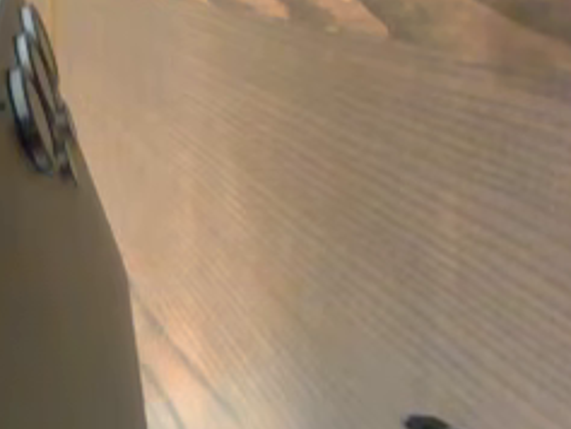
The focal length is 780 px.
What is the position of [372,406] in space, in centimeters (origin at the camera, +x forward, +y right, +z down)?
(25.8, 2.5, 6.0)

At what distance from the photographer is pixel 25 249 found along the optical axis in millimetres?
92

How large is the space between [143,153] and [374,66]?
24.1 cm

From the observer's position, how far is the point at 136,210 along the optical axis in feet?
1.568

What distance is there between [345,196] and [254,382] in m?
0.113

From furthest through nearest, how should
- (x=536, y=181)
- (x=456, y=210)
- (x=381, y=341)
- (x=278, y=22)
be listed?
(x=278, y=22)
(x=381, y=341)
(x=456, y=210)
(x=536, y=181)

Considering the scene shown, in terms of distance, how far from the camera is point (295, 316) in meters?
0.300

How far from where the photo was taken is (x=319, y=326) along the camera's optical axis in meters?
0.285

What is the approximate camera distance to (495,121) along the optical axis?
20.0cm

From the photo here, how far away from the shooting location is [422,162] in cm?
22.5

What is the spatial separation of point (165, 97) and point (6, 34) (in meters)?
0.303

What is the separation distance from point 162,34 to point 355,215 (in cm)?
19.7

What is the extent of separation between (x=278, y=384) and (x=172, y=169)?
14.1 centimetres

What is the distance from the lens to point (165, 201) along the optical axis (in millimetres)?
427

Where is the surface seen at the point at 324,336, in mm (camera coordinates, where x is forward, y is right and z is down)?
(282, 12, 42)

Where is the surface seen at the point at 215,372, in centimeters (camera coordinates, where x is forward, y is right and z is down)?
(37.9, -3.4, 7.6)

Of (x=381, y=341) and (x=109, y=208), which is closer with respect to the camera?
(x=381, y=341)

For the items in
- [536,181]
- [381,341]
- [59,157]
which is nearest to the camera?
[59,157]

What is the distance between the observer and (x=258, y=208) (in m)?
0.320

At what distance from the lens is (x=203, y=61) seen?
35.9 cm

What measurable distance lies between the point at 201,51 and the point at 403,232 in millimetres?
165

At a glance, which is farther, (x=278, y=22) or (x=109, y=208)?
(x=109, y=208)

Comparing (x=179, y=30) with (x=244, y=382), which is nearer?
(x=244, y=382)
